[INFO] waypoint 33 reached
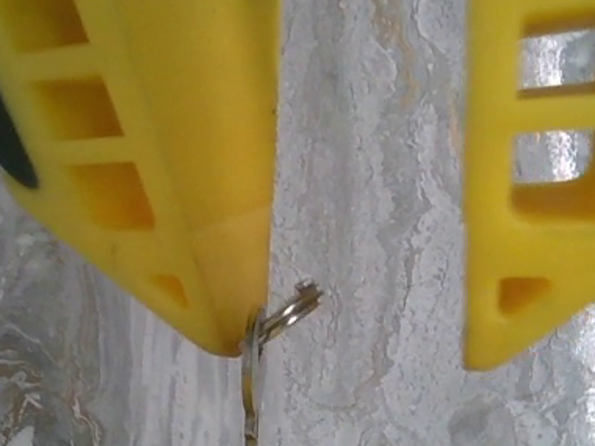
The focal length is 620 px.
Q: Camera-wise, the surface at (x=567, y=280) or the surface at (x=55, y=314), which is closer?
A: The surface at (x=567, y=280).
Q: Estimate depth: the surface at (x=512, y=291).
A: About 3 in.
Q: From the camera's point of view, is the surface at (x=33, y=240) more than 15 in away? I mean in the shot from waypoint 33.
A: No.
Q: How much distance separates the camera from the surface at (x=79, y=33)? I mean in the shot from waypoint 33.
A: About 3 in.
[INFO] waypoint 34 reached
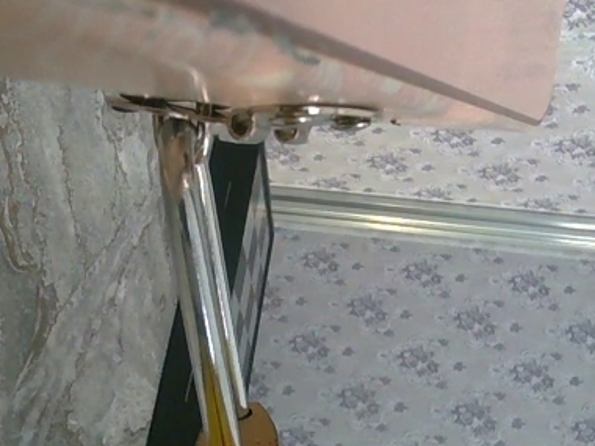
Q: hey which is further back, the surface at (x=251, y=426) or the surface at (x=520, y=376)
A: The surface at (x=520, y=376).
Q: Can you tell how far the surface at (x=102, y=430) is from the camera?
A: About 13 in.
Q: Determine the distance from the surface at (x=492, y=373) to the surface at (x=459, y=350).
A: About 2 in.
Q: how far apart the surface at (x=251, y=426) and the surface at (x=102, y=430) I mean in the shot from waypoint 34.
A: About 11 in.
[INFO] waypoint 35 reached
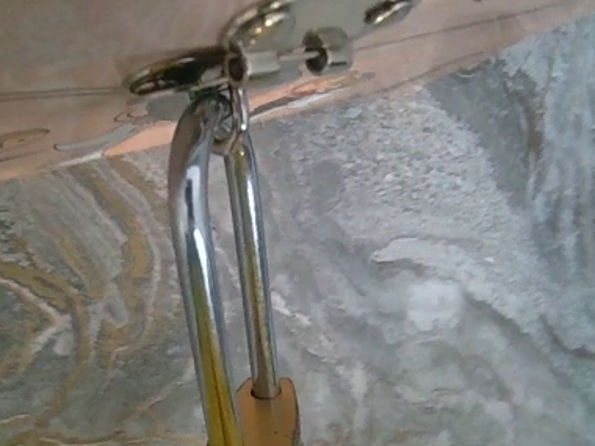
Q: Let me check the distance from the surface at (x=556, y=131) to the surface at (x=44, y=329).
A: About 8 in.
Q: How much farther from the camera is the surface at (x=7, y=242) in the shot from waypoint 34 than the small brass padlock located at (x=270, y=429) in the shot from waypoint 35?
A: 5 in.
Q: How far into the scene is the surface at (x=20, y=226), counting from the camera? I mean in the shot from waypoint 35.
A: About 4 in.
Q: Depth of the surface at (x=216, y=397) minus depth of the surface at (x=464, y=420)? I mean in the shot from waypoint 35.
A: About -4 in.
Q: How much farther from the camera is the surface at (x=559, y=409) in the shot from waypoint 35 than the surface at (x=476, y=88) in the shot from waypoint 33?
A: 6 in.
